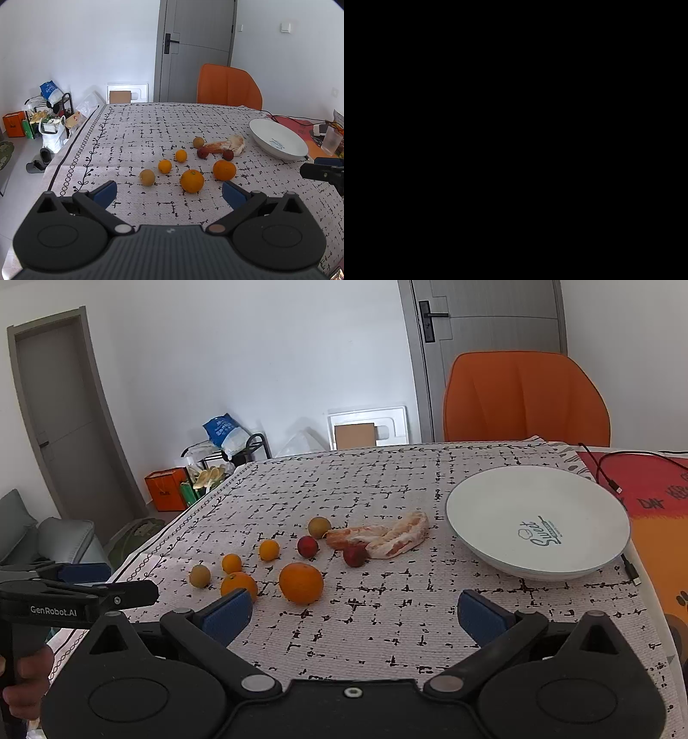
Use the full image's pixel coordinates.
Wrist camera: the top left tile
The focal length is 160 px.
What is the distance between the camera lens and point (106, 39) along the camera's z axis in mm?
1327

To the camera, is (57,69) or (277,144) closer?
(277,144)

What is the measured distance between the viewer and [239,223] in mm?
62

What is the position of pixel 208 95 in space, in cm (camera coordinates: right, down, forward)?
(20.1, -25.8, 80.3)

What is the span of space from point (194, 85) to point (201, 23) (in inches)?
29.35

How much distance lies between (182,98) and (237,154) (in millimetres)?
1576

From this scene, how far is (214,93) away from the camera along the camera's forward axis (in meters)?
0.83

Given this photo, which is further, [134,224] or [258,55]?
[258,55]

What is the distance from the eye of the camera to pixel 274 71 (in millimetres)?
1006

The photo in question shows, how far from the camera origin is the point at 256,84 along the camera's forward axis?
1263 mm

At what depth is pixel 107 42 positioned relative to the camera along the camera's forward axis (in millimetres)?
1345

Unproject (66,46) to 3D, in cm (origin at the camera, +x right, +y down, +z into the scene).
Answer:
(-114.8, -108.3, 124.7)

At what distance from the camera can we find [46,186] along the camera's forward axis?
0.710ft

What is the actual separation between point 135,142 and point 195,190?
0.18 m

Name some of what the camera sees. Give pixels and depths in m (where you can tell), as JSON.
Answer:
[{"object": "orange chair", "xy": [228, 88], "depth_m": 0.891}, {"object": "rack", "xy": [66, 96], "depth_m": 1.512}, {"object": "plastic cup", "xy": [332, 140]}, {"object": "empty white bowl", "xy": [277, 138], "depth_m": 0.433}]

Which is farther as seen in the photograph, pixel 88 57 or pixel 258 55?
pixel 88 57

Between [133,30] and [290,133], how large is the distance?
1660mm

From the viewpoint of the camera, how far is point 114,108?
1.732 ft
